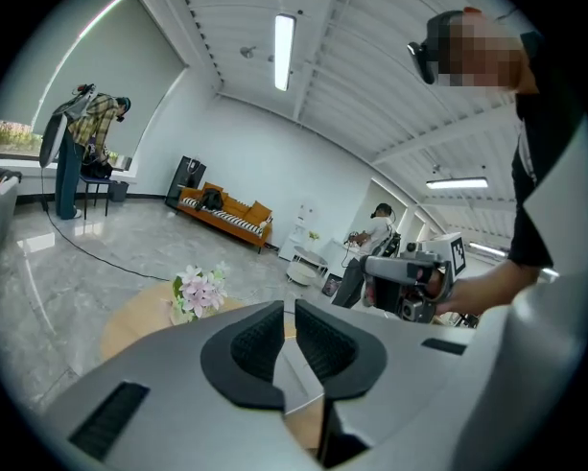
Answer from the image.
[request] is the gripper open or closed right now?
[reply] it looks slightly open, with a narrow gap between the two black fingers.
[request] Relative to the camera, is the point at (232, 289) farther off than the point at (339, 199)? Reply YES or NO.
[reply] NO
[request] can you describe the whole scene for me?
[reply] it's a big bright room with a shiny grey tiled floor, white walls and strip lights on a sloped white ceiling. an orange sofa sits by the back wall, pink and white flowers are on a round wooden table up front, and a few people are around the room. the person on the right is wearing a headset and holding a handheld device.
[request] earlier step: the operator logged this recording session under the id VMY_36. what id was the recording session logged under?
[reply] it was logged under VMY_36.
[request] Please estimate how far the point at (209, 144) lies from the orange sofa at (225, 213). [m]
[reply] The straight-line distance between the point at (209, 144) and the orange sofa at (225, 213) is 1.65 meters.
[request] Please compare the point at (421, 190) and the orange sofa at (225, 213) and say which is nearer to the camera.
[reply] For the point at (421, 190) versus the orange sofa at (225, 213), closer to the camera is the orange sofa at (225, 213).
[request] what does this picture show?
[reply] a wide fisheye view past a grey and black gripper into a bright indoor space with people, a sofa and some flowers on a table.
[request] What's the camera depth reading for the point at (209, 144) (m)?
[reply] The camera sees the point at (209, 144) at a depth of 2.45 meters.
